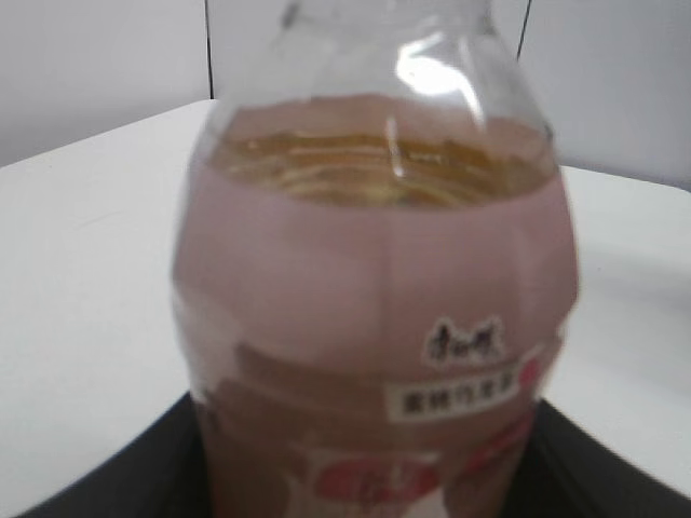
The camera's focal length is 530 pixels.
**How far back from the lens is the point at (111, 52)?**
Roughly 532 mm.

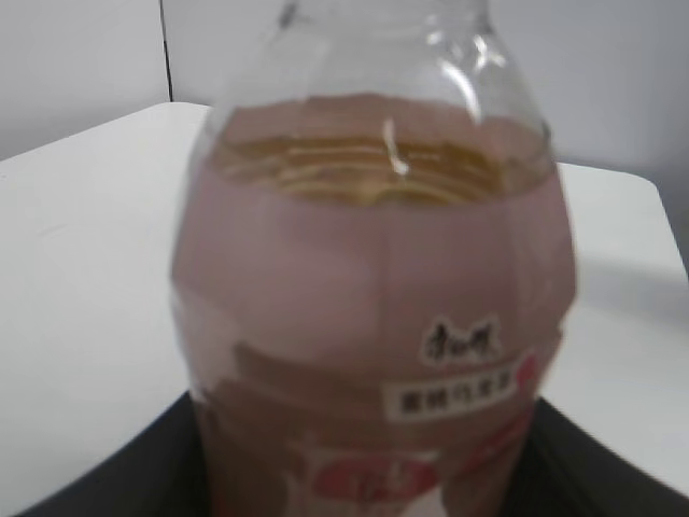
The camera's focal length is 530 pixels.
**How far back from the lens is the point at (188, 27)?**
Roughly 586 mm.

